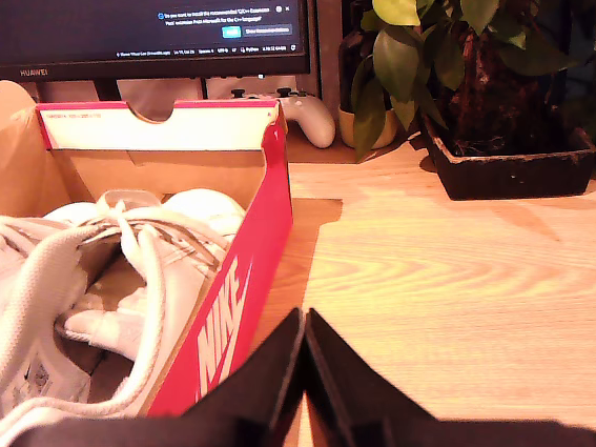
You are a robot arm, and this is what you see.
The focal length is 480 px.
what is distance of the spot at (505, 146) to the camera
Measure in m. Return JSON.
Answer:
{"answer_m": 0.460}
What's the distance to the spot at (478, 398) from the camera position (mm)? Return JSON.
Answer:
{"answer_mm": 256}
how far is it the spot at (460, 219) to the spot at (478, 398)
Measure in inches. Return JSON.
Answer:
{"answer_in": 6.9}
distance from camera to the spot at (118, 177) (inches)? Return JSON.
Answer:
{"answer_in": 16.5}
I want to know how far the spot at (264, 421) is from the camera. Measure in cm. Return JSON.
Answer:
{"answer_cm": 7.5}
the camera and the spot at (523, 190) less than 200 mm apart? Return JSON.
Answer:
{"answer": false}
